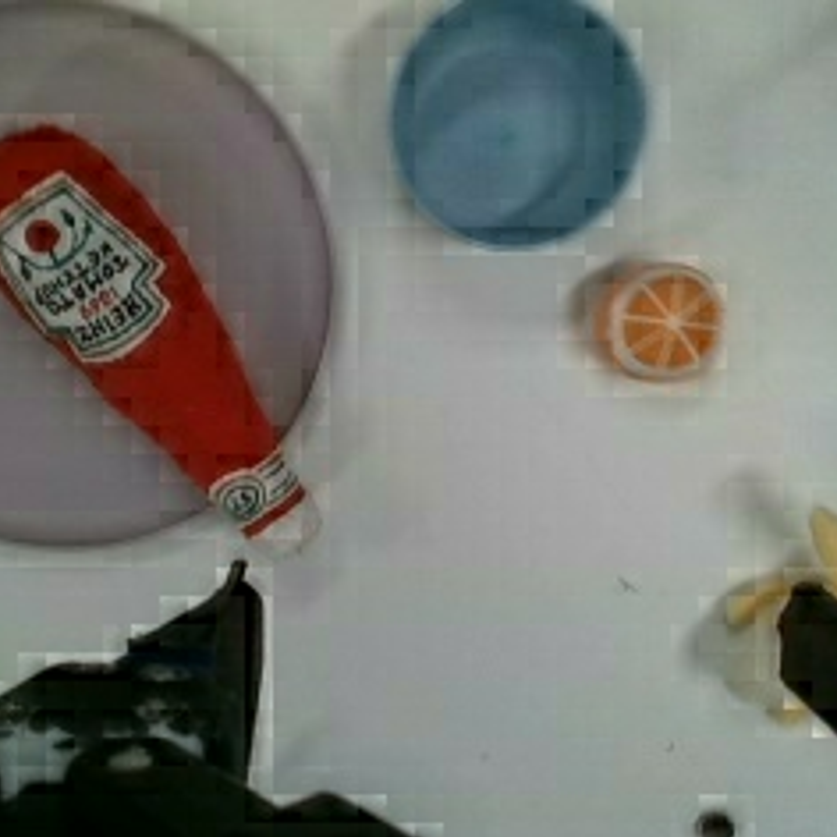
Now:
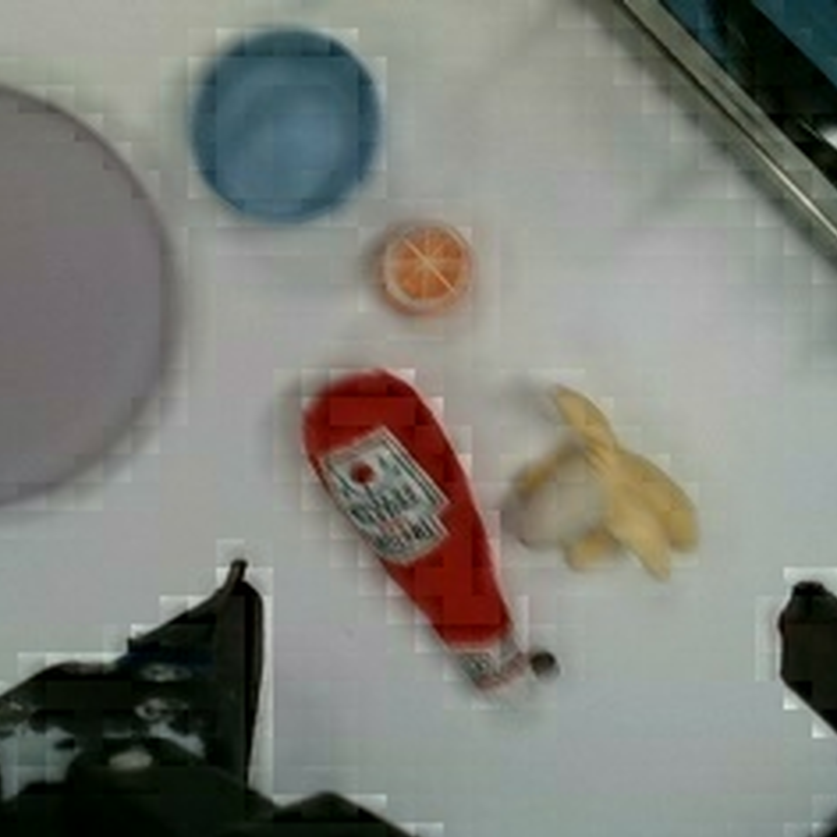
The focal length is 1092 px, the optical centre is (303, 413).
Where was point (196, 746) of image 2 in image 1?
on the gripper
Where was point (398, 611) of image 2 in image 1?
hidden
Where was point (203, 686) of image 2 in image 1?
on the gripper
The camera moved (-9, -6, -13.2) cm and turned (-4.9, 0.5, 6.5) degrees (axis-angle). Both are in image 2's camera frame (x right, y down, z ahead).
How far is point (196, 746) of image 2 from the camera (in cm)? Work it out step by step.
In image 1: it moves with the camera, so can't triangulate
Depth: about 11.0 cm
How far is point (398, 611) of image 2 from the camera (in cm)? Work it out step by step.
In image 1: hidden, so can't triangulate
Depth: about 63.5 cm
